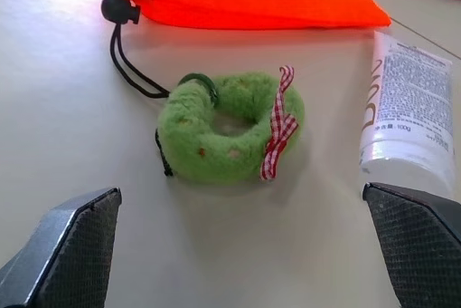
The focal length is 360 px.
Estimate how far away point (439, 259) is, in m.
0.070
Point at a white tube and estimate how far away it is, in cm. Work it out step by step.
Position in the image: (404, 109)
Endpoints: (365, 109), (452, 121)
Apparent size = sqrt((452 - 365)**2 + (121 - 109)**2) = 88 px
Actual size ~ 4.2 cm
Depth = focal length * actual size / apparent size = 360 * 4.2 / 88 = 17.2 cm
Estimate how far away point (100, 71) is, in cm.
18.9
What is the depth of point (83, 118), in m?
0.166
